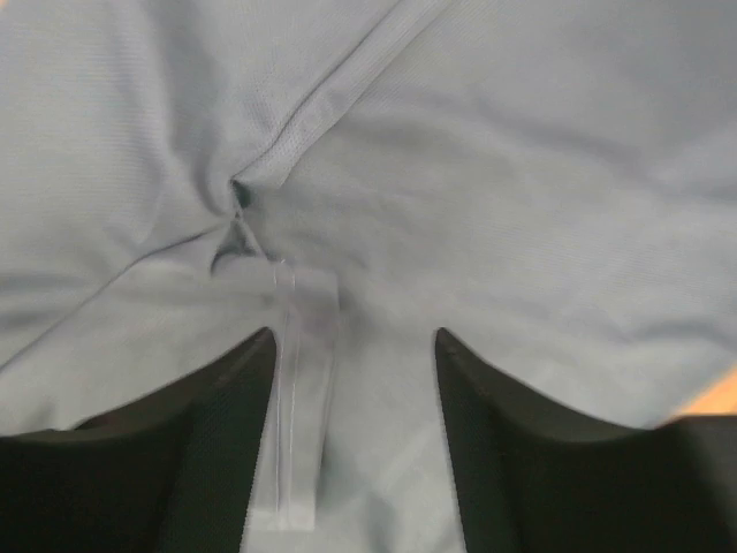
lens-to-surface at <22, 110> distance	14 cm
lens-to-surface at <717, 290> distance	24 cm
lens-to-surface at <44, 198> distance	15 cm
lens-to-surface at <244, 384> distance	12 cm
